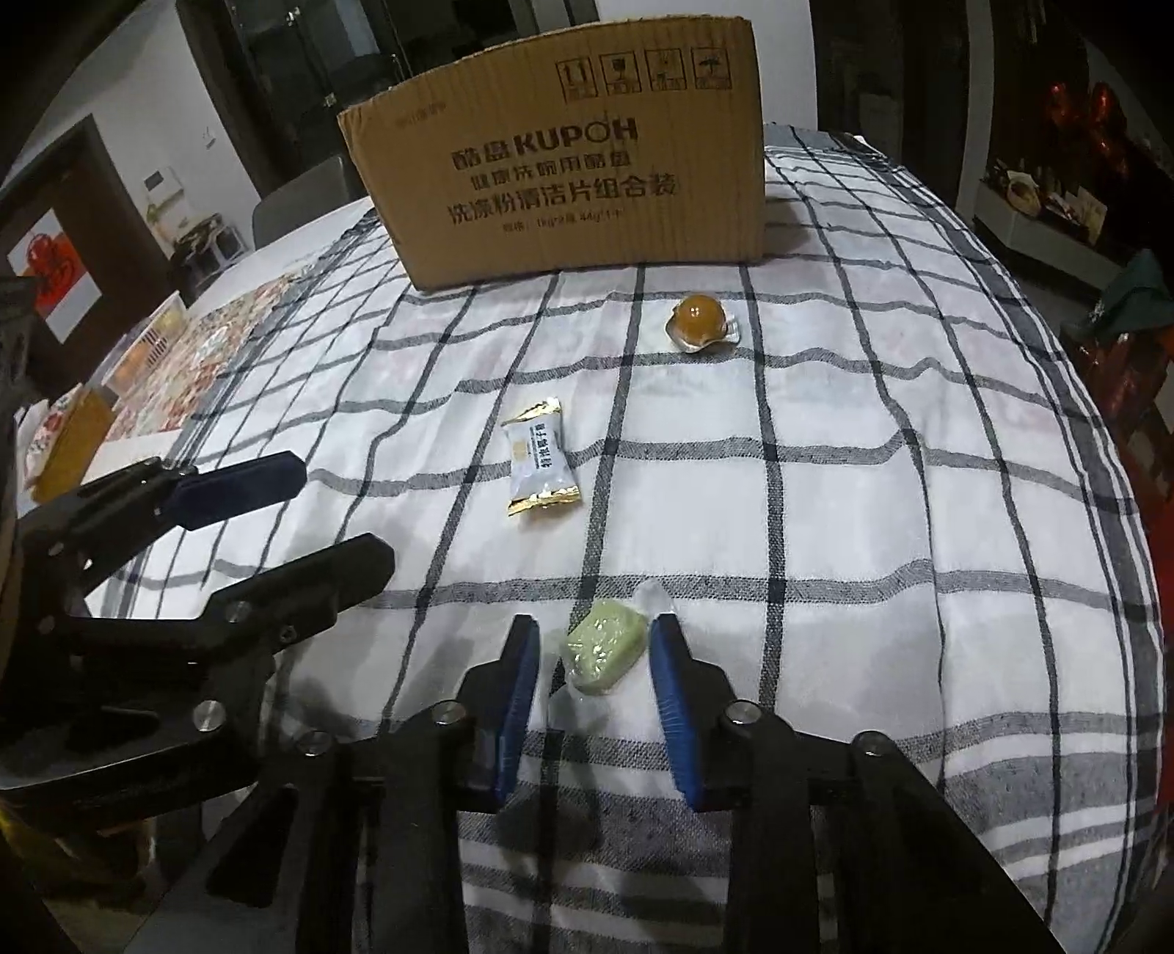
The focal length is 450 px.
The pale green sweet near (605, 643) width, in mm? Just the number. 20
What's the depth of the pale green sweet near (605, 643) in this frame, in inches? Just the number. 5.0
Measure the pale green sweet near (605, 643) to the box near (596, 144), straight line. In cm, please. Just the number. 23.0
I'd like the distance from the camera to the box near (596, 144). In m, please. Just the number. 0.177
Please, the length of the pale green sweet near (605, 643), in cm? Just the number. 2.9
